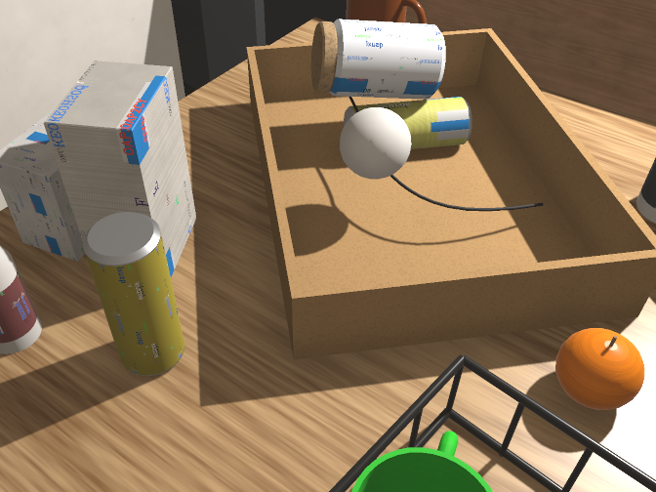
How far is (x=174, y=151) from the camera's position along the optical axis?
1.856ft

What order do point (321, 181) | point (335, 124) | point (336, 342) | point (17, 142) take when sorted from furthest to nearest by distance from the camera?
point (335, 124) > point (321, 181) > point (17, 142) > point (336, 342)

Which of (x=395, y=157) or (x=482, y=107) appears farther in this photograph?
(x=482, y=107)

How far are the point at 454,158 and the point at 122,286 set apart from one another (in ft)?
1.39

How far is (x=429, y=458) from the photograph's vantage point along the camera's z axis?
1.180 feet

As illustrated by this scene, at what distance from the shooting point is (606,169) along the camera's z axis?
0.73 meters

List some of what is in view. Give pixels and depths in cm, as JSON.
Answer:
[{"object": "ball", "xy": [375, 143], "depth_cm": 58.0}, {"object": "box", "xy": [125, 149], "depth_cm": 48.2}, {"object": "can", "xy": [136, 291], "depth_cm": 44.6}, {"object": "jar", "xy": [377, 59], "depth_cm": 66.2}]

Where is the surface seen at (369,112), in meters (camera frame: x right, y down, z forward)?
(0.037, -0.121, 0.592)

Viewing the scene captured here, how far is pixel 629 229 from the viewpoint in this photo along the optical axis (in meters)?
0.56

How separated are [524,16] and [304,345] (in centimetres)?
79.0

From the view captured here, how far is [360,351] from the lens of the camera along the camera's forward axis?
0.54m

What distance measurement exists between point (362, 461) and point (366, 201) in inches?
13.17

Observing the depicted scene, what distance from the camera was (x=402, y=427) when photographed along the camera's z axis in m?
0.41

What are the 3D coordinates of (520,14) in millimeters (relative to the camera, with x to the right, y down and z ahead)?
(314, -378, 1075)

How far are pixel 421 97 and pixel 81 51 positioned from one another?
637mm

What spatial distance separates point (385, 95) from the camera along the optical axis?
0.70m

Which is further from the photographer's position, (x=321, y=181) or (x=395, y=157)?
(x=321, y=181)

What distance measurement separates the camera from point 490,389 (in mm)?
517
